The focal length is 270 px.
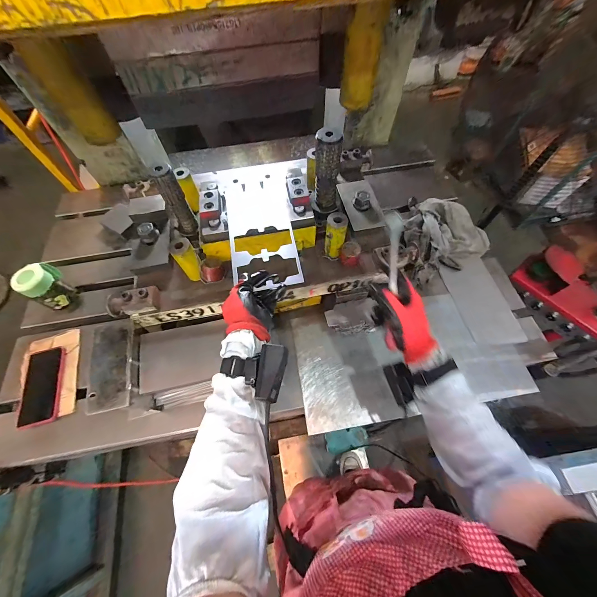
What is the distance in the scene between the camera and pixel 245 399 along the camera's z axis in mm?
334

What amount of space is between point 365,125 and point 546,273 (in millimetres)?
816

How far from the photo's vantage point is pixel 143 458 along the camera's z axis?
1.421 meters

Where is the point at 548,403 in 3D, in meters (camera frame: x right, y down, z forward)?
(1.429, 0.600, 1.529)

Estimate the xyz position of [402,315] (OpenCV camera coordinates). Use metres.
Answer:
(0.155, 0.025, 0.398)

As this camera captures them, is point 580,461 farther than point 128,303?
Yes

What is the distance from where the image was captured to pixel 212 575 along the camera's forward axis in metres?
0.216

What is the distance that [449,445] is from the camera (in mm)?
371

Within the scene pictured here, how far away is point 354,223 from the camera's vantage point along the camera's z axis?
60.2 centimetres

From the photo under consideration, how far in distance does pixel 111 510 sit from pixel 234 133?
2.110 metres

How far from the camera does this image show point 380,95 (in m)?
0.827

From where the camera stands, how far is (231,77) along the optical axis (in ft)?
0.990

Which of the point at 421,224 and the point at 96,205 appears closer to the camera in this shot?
the point at 421,224

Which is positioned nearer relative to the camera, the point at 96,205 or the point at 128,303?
the point at 128,303

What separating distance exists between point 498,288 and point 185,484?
80.7cm

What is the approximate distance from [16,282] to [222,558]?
27.76 inches

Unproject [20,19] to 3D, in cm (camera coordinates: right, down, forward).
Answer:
(-9.8, -9.8, 9.4)

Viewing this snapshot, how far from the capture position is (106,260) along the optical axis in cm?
77.0

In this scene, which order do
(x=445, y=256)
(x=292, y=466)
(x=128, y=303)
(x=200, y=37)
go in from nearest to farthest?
(x=200, y=37)
(x=128, y=303)
(x=445, y=256)
(x=292, y=466)

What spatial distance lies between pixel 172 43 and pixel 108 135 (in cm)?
11.6

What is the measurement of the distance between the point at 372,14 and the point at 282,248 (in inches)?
12.30

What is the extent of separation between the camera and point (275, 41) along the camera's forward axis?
0.283 metres

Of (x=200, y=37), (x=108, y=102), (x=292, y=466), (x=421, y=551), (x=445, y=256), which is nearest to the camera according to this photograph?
(x=421, y=551)
